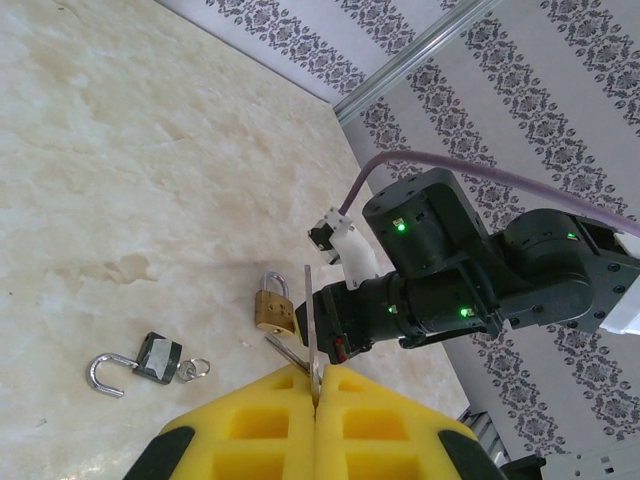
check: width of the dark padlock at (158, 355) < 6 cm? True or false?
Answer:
true
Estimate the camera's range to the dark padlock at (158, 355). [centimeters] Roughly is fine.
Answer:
The depth is 30 cm.
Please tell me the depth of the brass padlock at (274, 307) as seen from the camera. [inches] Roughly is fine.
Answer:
I'd say 16 in.
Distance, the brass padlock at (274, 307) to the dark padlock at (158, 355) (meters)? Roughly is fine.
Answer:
Close to 0.15 m.
